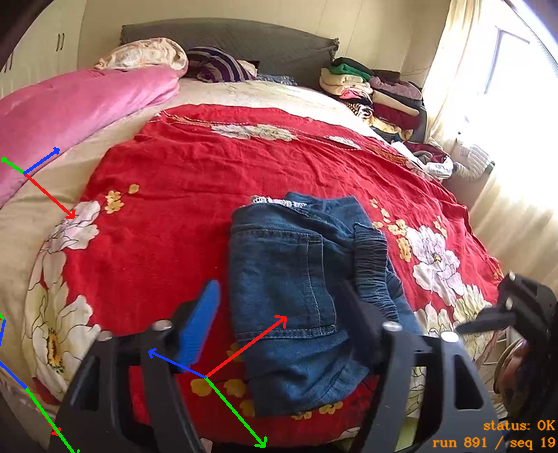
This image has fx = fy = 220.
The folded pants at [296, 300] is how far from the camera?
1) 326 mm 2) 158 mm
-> 2)
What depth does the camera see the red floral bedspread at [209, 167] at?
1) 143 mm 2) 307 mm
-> 2)
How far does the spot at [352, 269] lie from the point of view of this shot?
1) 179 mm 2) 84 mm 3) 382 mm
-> 1)
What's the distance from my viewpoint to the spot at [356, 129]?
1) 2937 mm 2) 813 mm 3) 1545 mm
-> 2)
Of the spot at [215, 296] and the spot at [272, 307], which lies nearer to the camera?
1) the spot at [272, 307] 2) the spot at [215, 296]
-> 2)
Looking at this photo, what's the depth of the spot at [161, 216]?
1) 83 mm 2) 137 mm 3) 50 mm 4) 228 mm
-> 4)
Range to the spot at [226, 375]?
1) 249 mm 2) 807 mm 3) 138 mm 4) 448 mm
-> 3)
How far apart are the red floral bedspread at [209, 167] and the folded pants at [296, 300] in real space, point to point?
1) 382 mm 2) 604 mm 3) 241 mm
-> 3)
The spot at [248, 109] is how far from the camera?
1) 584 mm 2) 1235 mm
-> 1)
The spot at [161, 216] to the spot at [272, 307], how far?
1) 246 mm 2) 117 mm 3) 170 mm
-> 3)
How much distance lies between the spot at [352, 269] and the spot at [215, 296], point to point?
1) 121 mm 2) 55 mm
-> 1)
